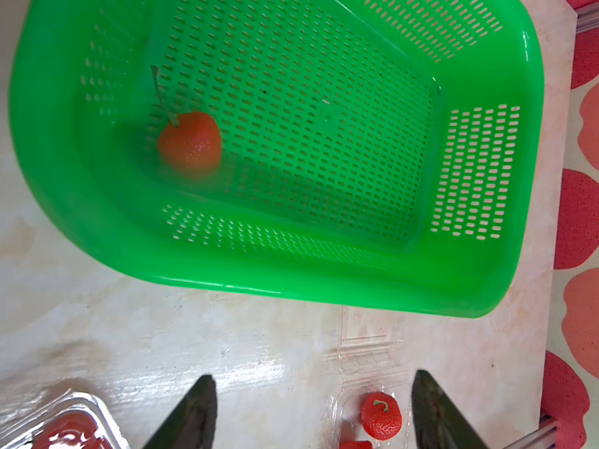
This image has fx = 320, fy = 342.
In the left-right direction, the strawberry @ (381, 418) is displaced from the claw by 0.07 metres right.
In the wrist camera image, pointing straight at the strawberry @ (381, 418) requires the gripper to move down.
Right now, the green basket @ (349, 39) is 0.29 metres from the gripper tips.
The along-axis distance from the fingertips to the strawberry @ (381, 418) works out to 0.13 metres.
